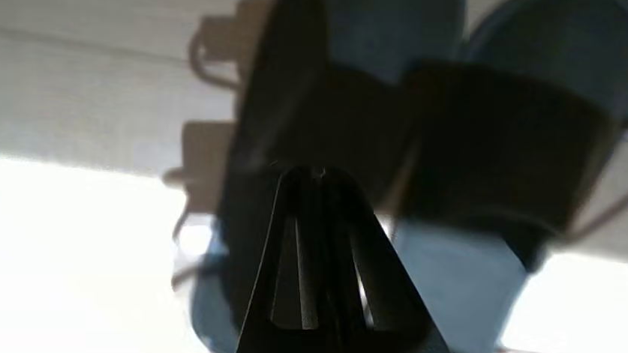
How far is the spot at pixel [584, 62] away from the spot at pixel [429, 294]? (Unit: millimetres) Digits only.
168

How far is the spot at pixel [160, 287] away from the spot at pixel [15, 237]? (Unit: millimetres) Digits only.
97

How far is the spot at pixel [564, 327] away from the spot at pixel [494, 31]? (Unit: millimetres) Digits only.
194

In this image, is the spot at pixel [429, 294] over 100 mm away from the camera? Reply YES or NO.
YES

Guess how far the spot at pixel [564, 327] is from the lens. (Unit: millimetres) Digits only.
321

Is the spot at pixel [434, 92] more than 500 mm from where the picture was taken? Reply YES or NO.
NO

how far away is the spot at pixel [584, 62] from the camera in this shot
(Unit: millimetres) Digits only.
302

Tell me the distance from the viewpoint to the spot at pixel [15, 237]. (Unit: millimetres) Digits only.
290

